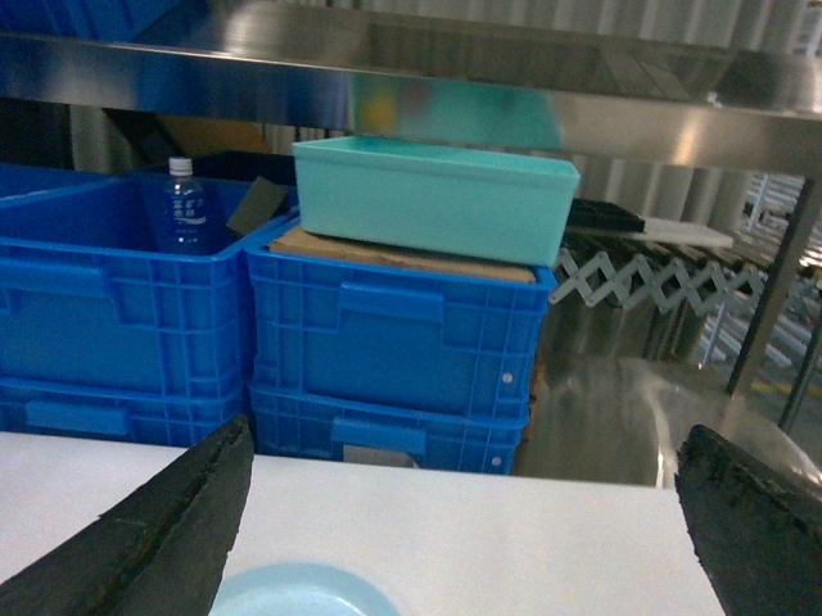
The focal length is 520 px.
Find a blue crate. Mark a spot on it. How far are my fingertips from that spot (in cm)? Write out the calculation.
Where the fingertips would meet: pixel (463, 435), depth ~ 10.1 cm
Blue crate: pixel (424, 340), depth ~ 53.6 cm
Forward = object depth - fingertip depth = 53.6 - 10.1 = 43.5 cm
Right of the fingertips ~ -0.2 cm
Down from the fingertips ~ -0.1 cm
Total distance = sqrt(forward**2 + right**2 + down**2) = sqrt(43.5**2 + (-0.2)**2 + (-0.1)**2) = 43.5 cm
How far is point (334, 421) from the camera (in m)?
0.564
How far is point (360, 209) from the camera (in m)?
0.580
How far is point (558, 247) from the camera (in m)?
0.562
